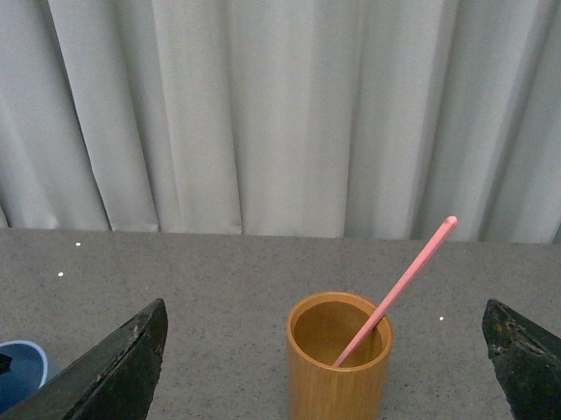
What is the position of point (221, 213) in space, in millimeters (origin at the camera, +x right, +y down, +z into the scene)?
(-94, 7, 626)

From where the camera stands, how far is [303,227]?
63.3 centimetres

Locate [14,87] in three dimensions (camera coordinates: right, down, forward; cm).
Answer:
(-37.0, -17.0, 54.0)

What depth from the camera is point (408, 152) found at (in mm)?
579

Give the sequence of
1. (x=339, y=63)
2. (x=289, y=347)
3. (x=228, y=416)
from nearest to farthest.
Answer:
(x=289, y=347) < (x=228, y=416) < (x=339, y=63)

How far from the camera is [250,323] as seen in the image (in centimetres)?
47.0

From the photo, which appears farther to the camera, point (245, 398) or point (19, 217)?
point (19, 217)

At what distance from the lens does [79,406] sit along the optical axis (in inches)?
2.51

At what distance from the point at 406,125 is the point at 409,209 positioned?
140 mm

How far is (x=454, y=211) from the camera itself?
64.2 centimetres

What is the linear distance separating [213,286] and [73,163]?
0.293m

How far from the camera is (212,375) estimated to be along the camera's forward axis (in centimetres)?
40.5

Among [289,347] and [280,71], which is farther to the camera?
[280,71]

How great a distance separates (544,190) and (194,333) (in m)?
0.569

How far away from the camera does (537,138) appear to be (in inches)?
22.99

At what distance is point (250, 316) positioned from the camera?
482 millimetres

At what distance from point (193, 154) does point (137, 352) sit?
508 mm

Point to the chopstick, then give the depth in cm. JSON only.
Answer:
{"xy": [397, 289], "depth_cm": 29.2}

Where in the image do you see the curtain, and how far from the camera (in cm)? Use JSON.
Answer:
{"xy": [267, 102], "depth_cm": 55.3}
